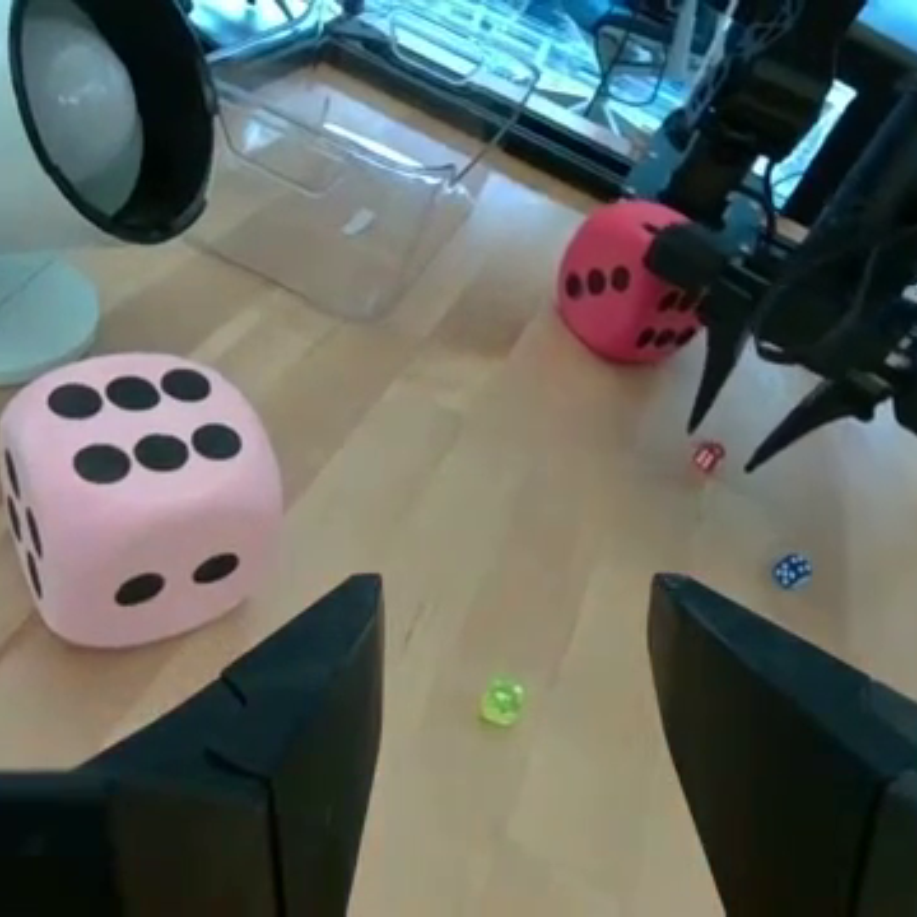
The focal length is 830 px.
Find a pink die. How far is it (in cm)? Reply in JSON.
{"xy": [138, 467], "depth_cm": 29.2}
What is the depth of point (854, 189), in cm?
41.7
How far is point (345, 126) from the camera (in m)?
0.802
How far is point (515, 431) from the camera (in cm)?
54.1
